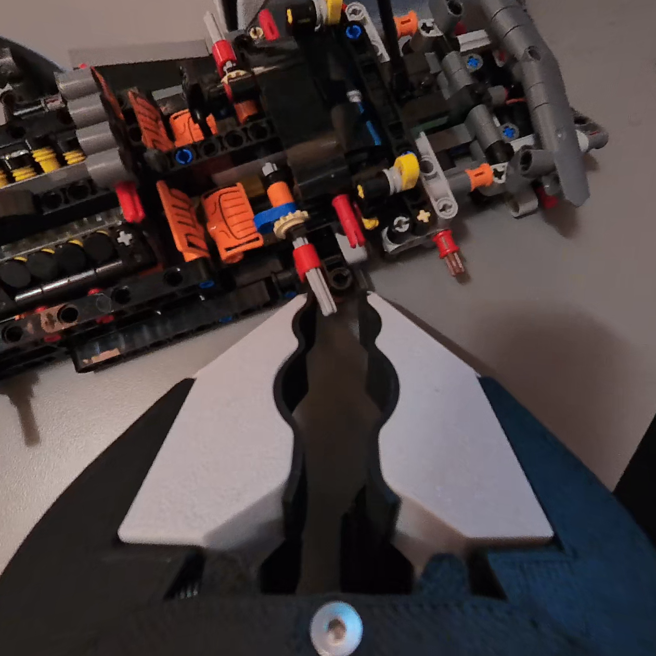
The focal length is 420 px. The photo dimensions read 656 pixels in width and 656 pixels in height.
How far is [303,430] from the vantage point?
0.145 m

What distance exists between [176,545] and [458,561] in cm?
4.1

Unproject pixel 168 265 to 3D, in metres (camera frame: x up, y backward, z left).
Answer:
(0.019, -0.131, 0.049)

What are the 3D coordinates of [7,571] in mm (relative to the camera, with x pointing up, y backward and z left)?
(-35, -59, 45)

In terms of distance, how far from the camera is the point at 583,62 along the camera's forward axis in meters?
0.182

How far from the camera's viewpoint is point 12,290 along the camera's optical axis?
0.124m

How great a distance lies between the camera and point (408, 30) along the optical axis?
15.6 cm

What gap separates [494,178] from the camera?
0.145 metres

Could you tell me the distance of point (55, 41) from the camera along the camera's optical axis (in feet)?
0.585

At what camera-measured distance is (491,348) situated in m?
0.153

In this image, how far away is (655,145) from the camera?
0.568 ft

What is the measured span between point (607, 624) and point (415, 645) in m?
0.026

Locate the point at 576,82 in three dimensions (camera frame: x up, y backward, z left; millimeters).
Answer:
(104, -179, -107)

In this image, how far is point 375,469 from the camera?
0.072 meters
